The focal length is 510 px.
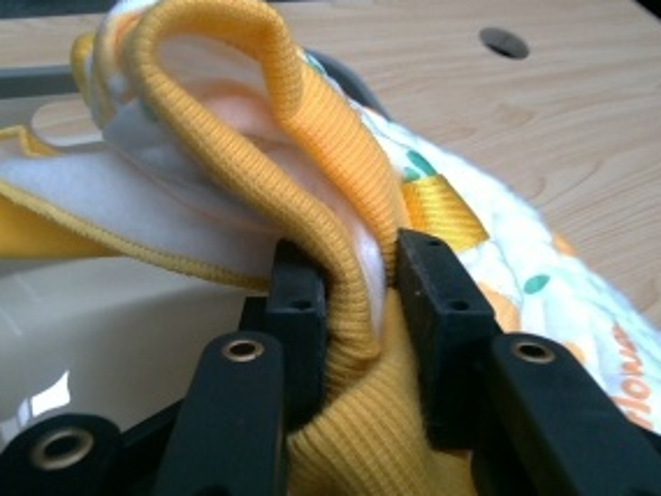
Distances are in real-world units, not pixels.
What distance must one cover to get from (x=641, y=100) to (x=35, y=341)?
0.513 m

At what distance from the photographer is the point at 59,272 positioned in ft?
0.757

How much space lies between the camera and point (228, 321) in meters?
0.241

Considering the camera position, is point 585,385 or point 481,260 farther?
point 481,260

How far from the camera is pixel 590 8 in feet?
1.826

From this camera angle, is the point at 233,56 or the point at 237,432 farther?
the point at 233,56

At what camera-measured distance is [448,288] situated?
0.085 m

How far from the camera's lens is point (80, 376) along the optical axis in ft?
0.687

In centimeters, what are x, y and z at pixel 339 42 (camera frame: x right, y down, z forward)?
(0.7, -16.6, 40.6)

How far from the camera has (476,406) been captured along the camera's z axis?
8.0cm

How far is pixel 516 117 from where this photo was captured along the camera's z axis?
405 mm

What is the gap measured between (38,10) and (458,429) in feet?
5.366

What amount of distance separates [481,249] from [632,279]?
0.247 metres

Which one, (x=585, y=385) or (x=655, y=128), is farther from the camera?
(x=655, y=128)

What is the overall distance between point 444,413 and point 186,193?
2.66 inches

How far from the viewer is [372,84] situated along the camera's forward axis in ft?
1.259

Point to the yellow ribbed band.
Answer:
[356,163]

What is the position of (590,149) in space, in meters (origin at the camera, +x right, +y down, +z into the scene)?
(0.204, -0.078, 0.402)
